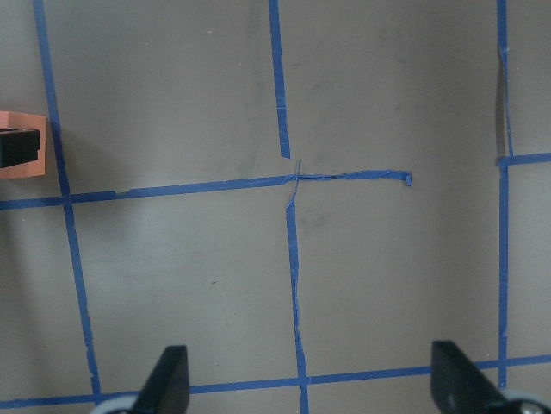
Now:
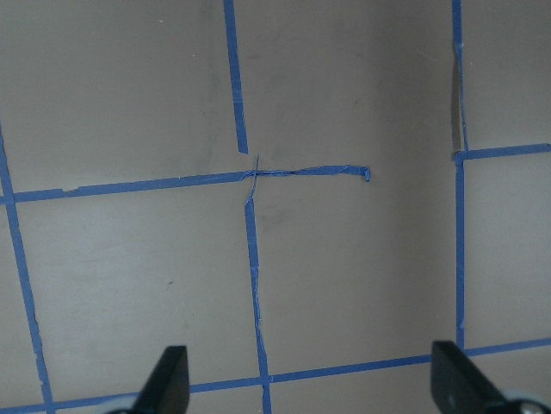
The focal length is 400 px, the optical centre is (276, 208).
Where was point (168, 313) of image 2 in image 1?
[210, 312]
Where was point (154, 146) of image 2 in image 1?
[201, 150]
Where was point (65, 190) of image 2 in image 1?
[116, 192]
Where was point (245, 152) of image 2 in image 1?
[288, 156]
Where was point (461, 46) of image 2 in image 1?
[506, 50]
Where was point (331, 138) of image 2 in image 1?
[372, 143]
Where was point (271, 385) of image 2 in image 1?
[309, 386]
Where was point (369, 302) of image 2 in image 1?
[409, 307]
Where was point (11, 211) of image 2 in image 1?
[68, 211]
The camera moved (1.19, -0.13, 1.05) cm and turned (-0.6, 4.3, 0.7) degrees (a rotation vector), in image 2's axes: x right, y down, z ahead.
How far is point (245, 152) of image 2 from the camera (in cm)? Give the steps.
Same point in image 1: (288, 156)
Lens distortion: small
Without the rotation = (288, 156) rotated by (0.6, -4.3, -0.7) degrees = (257, 152)
Disparity in x = 257 - 245 = 12 px
Pixels from centre = 257 - 276 = -19 px
Depth = (focal length * move right - pixels from centre * move ahead) / disparity = (400 * 1.19 - (-19) * 1.05) / 12 = (476 - (-19.95)) / 12 = 495.95 / 12 = 41.3 cm
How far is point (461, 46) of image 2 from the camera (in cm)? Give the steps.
Same point in image 1: (506, 50)
Lens distortion: small
Without the rotation = (506, 50) rotated by (0.6, -4.3, -0.7) degrees = (467, 49)
Disparity in x = 467 - 461 = 6 px, too small to triangulate
Depth by eye ≈ 42.0 cm
